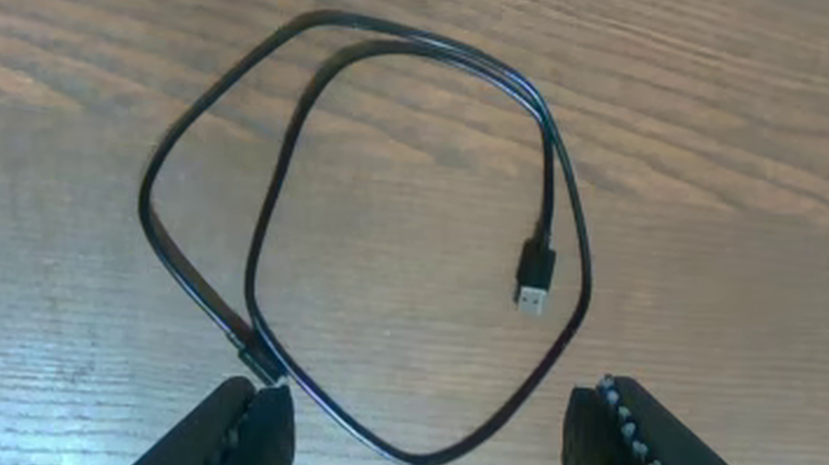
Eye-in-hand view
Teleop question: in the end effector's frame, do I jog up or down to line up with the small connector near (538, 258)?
It's down.
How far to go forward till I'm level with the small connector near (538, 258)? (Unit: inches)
The small connector near (538, 258) is 9.9 in ahead.
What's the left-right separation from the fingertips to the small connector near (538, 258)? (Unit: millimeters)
Roughly 53 mm right.
